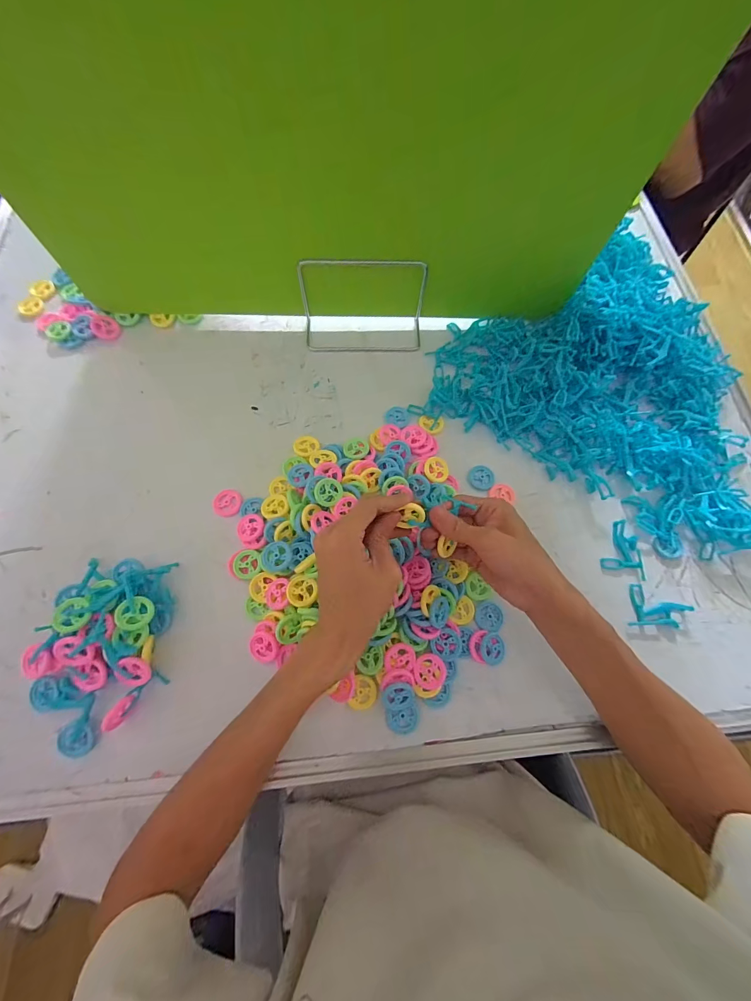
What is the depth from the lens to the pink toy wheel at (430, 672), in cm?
32.9
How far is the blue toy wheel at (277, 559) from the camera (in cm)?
35.0
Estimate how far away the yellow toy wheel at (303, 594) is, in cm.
33.7
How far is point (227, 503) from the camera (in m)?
0.38
